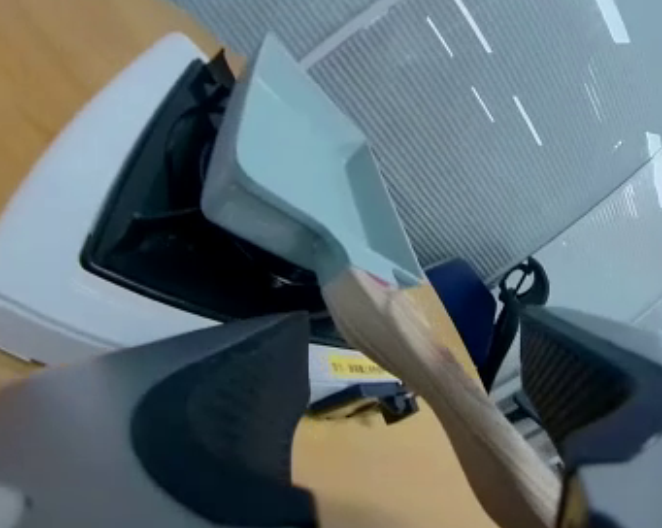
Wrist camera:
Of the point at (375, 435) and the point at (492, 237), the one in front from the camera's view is the point at (375, 435).
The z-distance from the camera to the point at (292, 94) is 24cm.
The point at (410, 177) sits 92cm from the camera.
